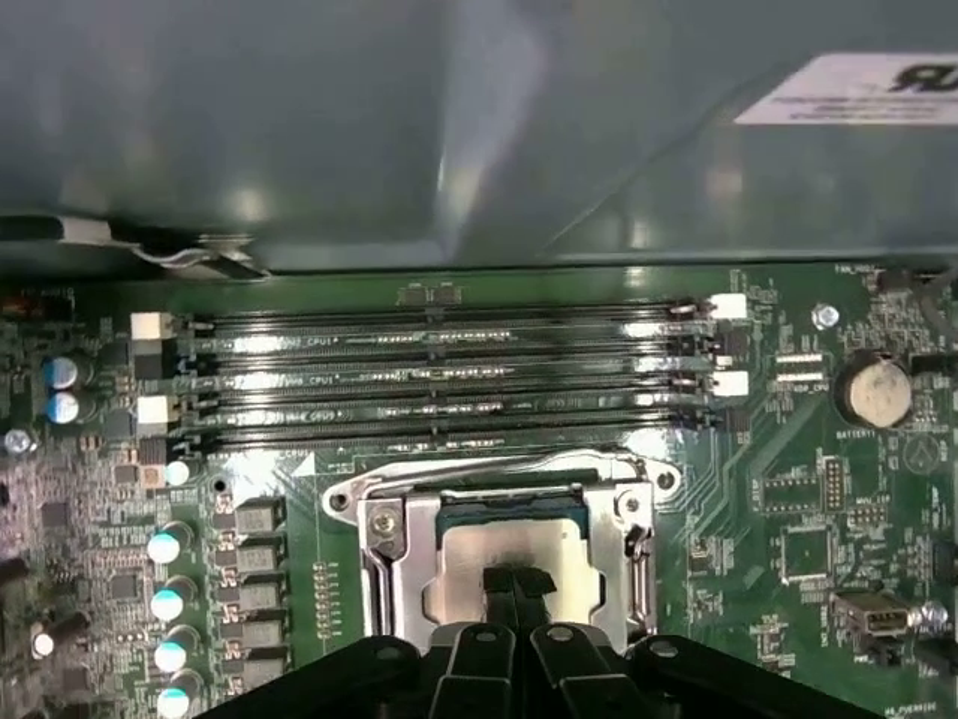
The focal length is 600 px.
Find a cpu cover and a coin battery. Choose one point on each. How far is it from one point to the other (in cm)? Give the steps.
Cpu cover: pixel (382, 563), depth ~ 16.2 cm
Coin battery: pixel (871, 390), depth ~ 17.5 cm
Offset across the image ~ 15.1 cm
Depth offset = 17.5 - 16.2 = 1.3 cm
Straight-line distance = sqrt(offset across the image**2 + depth offset**2) = sqrt(15.1**2 + 1.3**2) = 15.2 cm
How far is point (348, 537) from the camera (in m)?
0.17
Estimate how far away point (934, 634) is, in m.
0.19
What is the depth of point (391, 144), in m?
0.08
